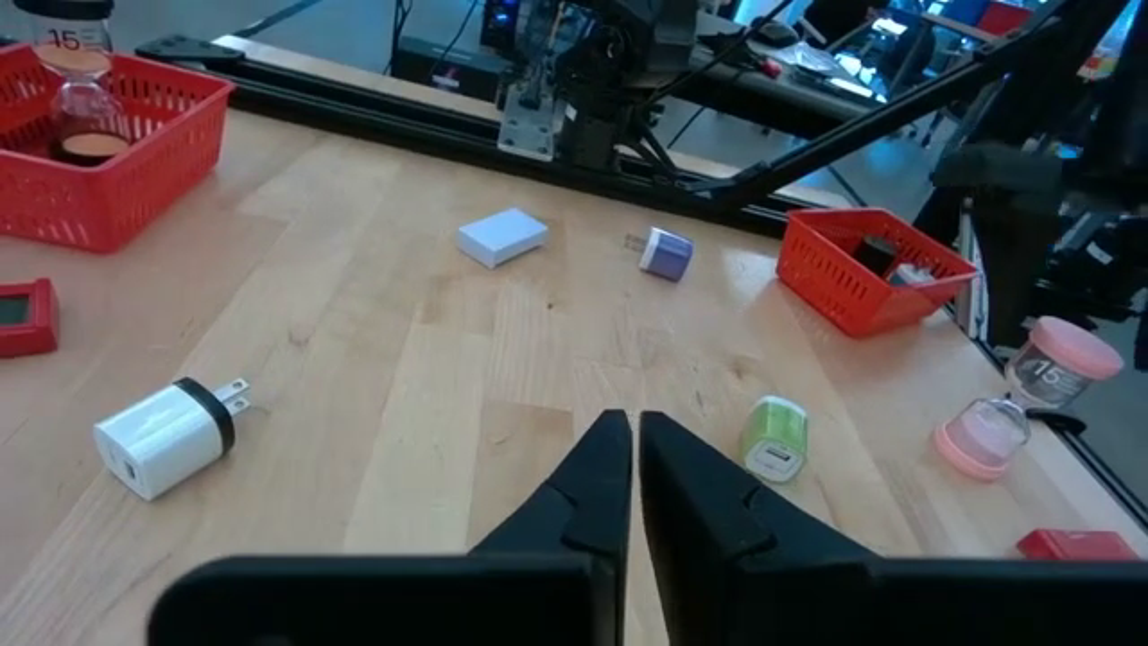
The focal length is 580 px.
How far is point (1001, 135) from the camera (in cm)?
52.5
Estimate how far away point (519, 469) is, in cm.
27.1
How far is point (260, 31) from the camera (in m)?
2.876
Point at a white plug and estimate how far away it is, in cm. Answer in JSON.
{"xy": [171, 431], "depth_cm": 20.8}
